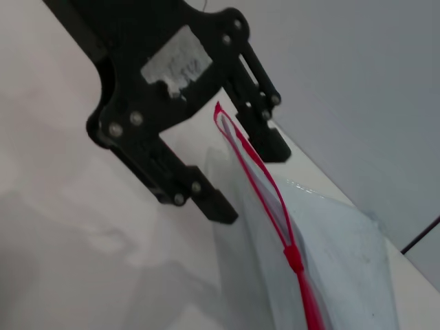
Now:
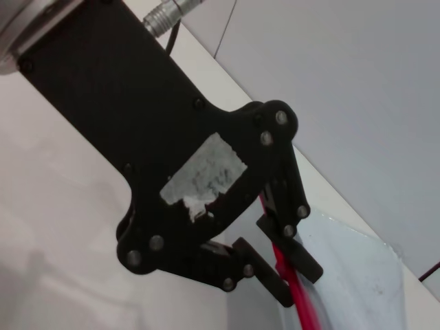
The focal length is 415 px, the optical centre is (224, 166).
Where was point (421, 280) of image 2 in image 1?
[403, 252]
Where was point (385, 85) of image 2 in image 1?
[365, 59]
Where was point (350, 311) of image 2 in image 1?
[333, 282]
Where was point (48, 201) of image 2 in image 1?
[25, 178]
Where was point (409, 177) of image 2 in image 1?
[390, 150]
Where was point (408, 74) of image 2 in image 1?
[387, 47]
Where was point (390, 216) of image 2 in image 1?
[372, 190]
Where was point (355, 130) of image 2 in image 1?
[337, 106]
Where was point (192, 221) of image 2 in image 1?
moved
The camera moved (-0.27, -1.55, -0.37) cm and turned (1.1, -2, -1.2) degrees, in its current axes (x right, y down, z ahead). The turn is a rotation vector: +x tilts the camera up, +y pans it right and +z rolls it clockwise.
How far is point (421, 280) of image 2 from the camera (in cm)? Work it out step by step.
In image 1: (403, 252)
Lens distortion: small
Corrected for the turn = (403, 252) rotated by (-1.1, 2, 1.2) degrees = (419, 266)
Disparity in y = 266 - 280 = -14 px
Pixels from centre = 266 - 166 = 100 px
Depth = (focal length * move down - pixels from centre * move ahead) / disparity = (415 * (-1.55) - 100 * (-0.37)) / (-14) = (-643.25 - (-37)) / (-14) = -606.25 / (-14) = 43.3 cm
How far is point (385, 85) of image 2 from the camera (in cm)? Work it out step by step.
In image 1: (365, 59)
Lens distortion: small
Corrected for the turn = (365, 59) rotated by (-1.1, 2, 1.2) degrees = (383, 69)
Disparity in y = 69 - 85 = -16 px
Pixels from centre = 69 - 166 = -97 px
Depth = (focal length * move down - pixels from centre * move ahead) / disparity = (415 * (-1.55) - (-97) * (-0.37)) / (-16) = (-643.25 - 35.89) / (-16) = -679.14 / (-16) = 42.4 cm
